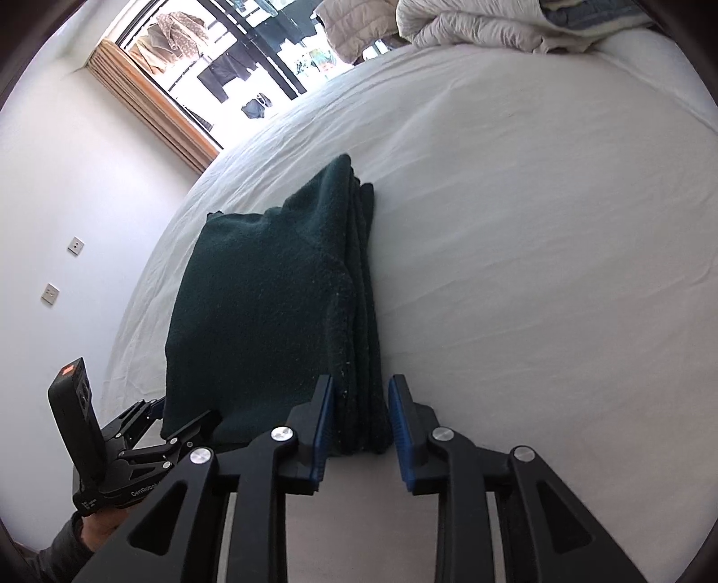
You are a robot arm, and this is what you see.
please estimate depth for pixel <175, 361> ~20.3 cm.
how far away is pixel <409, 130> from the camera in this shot ~28.9 cm.
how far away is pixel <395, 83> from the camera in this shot ~44.9 cm.
